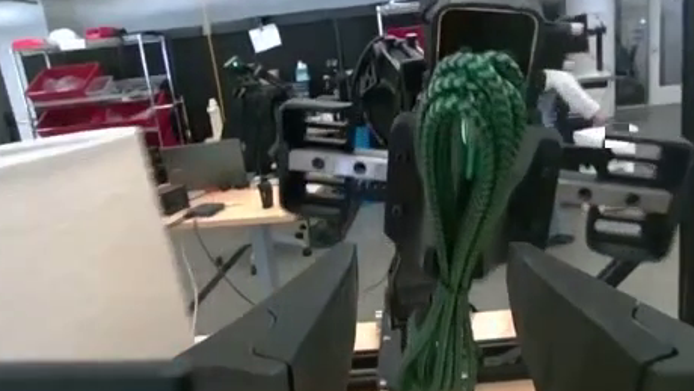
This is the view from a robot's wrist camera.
Distance of the spot at pixel 296,68 from the lens? 4.52 m.
What is the depth value of the spot at pixel 148,58? 4.45 m.
Report the depth value at the spot at pixel 166,27. 4.78 m.
Find which of the spot at pixel 210,344 and the spot at pixel 73,340 lies farther from the camera. The spot at pixel 73,340.
